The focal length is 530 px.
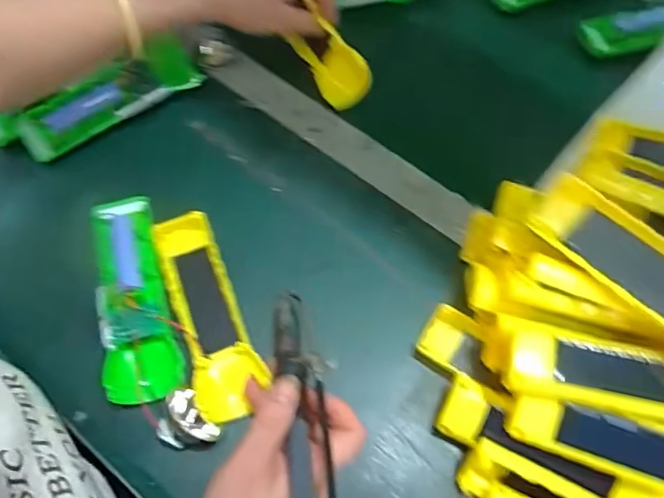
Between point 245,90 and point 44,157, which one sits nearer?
point 44,157

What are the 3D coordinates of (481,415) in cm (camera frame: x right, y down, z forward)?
(10.3, 11.4, 36.8)

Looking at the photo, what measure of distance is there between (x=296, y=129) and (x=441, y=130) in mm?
277

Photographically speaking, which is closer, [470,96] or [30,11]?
[30,11]

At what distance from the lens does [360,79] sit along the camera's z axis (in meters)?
0.493

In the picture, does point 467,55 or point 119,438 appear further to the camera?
point 467,55

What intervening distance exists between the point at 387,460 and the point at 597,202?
0.229m

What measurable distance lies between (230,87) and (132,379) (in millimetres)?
293

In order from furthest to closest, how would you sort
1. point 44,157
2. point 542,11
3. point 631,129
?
point 542,11 > point 44,157 > point 631,129

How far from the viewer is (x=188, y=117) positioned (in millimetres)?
504

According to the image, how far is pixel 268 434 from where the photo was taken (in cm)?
30.9

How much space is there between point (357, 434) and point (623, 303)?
0.182m

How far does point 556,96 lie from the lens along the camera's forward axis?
629 mm

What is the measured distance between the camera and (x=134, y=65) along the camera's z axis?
0.489 meters

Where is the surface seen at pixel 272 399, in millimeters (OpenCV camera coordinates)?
(-35, 89, 315)

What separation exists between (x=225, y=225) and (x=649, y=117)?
0.364 meters

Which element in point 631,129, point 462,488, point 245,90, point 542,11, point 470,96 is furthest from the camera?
point 470,96

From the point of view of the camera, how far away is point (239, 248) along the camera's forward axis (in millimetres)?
466

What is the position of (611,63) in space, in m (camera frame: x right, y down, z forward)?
(0.303, -0.201, 0.582)

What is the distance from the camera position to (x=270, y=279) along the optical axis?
0.459 meters

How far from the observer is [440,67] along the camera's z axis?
2.177 feet

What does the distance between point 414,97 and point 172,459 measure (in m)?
0.523

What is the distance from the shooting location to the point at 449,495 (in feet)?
1.219
